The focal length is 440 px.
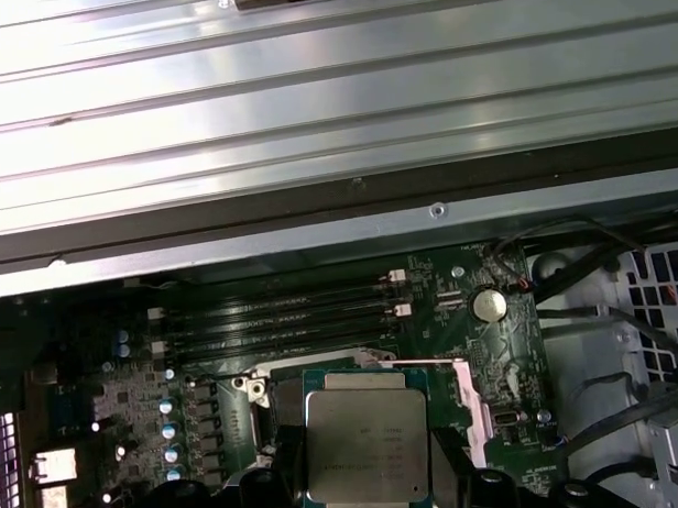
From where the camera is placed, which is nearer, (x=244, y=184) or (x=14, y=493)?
(x=14, y=493)

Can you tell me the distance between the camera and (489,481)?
0.109m

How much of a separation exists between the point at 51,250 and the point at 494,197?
0.132 meters

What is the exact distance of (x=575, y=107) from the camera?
11.97 inches

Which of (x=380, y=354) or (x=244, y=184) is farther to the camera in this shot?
(x=244, y=184)

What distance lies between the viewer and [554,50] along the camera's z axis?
30.8 centimetres

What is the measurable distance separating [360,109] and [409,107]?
0.114 ft

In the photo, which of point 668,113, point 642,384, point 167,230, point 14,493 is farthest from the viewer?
point 668,113

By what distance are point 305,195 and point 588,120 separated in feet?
0.865

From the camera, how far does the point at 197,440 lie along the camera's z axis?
26.5cm

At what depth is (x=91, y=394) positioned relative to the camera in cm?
27.0

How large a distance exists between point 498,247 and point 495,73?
134 millimetres

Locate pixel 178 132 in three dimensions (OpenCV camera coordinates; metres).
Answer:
(-0.115, -0.087, 0.311)

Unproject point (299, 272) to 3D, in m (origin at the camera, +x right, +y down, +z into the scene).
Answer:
(-0.025, 0.012, 0.277)

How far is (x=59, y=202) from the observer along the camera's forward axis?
310 millimetres

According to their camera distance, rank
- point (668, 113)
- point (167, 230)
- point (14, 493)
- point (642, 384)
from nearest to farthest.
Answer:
point (167, 230), point (14, 493), point (642, 384), point (668, 113)

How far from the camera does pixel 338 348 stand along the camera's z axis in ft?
0.884

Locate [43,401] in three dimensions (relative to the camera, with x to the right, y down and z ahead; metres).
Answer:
(-0.175, 0.088, 0.253)

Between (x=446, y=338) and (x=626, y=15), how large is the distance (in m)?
0.264

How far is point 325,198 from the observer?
128 mm

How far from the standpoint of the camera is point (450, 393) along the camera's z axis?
26.6cm

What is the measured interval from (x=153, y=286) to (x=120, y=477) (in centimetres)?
12.2

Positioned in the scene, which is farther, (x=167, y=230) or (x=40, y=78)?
(x=40, y=78)
